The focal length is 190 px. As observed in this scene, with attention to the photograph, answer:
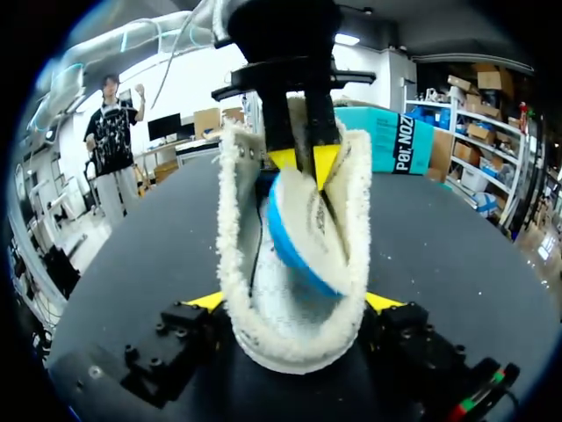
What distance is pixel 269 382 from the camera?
0.072m

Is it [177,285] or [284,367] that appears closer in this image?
[284,367]

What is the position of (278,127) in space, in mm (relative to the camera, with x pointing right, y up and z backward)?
(-11, 73, -126)

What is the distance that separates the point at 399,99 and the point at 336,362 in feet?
14.180

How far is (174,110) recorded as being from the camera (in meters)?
2.203

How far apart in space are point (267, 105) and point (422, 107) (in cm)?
369.8

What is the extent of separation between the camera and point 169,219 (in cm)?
21.7

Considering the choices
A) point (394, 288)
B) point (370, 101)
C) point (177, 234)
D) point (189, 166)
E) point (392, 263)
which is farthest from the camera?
point (370, 101)

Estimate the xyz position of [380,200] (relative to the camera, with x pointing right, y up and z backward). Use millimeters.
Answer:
(135, 38, -260)

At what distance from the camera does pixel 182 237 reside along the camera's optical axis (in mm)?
181

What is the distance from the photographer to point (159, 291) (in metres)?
0.118

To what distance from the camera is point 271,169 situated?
0.145 m

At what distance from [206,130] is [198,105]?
1674 mm

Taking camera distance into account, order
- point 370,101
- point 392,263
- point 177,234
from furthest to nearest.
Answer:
point 370,101 > point 177,234 > point 392,263

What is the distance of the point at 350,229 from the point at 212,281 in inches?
4.38

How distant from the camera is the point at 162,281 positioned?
0.127m

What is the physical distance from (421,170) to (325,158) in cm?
43.3

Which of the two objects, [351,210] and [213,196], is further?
[213,196]

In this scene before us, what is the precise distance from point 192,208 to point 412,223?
0.997 feet

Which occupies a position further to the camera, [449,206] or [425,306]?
[449,206]

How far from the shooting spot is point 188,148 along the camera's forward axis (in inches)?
43.34

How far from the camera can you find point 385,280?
0.434ft

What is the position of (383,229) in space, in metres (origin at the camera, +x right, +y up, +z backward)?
(0.103, -0.005, -0.193)
